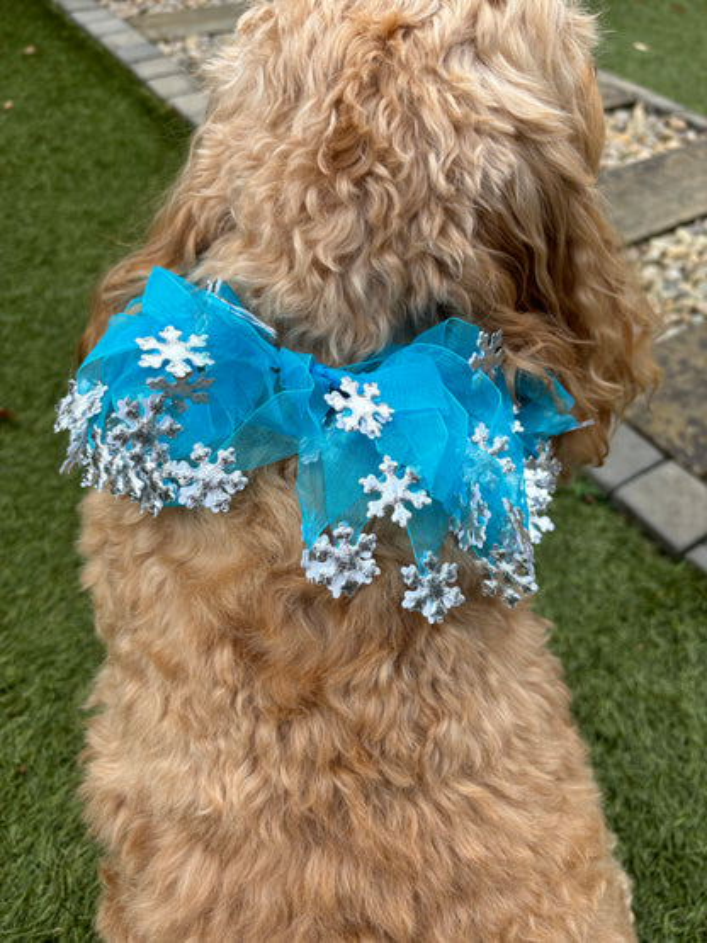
(1) Find the distance between the grey paving slab located at (x=626, y=459) and the dog costume accessory located at (x=340, y=437). Report lengths in centimetres.
Solution: Around 65.6 cm
